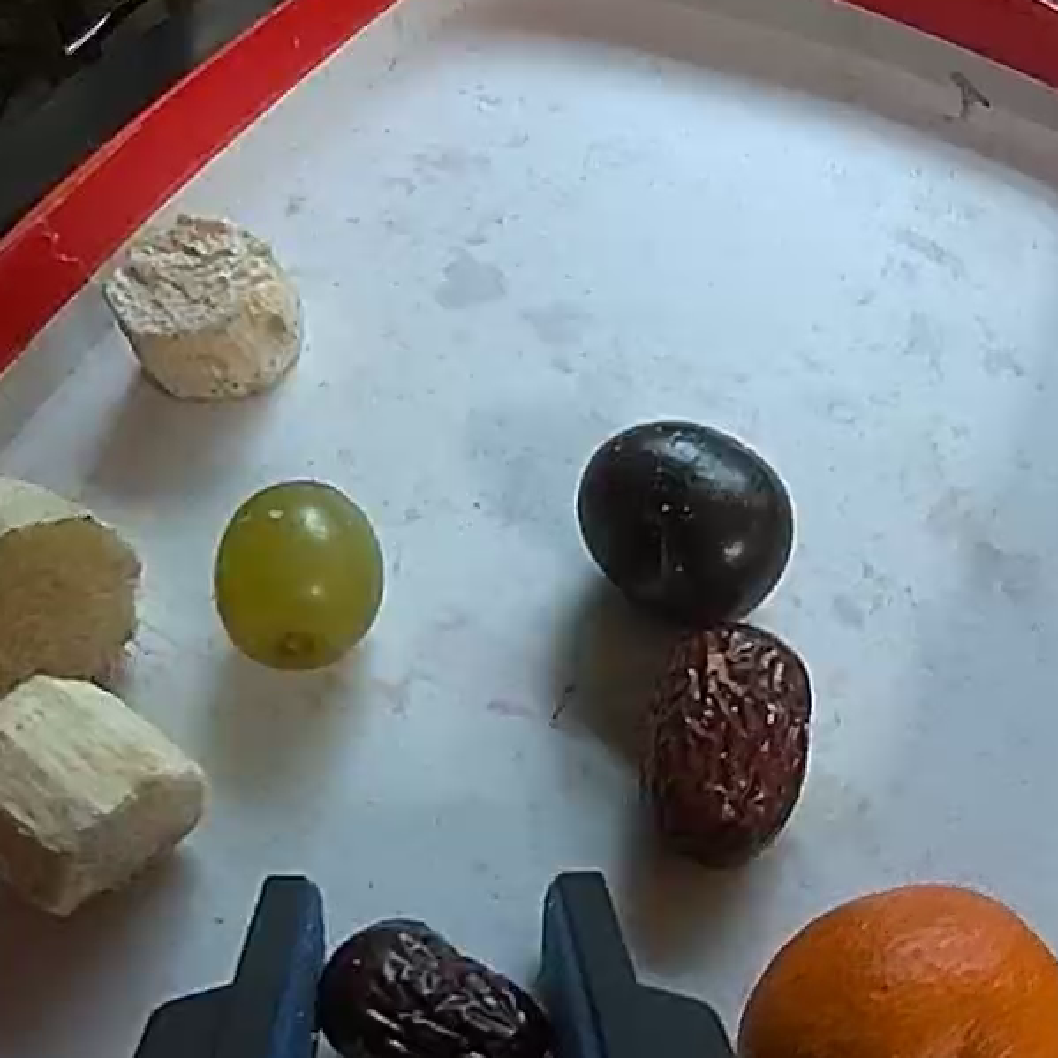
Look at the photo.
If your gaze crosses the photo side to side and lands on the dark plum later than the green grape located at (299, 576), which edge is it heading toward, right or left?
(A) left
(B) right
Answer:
B
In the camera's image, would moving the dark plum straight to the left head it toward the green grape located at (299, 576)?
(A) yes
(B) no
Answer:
A
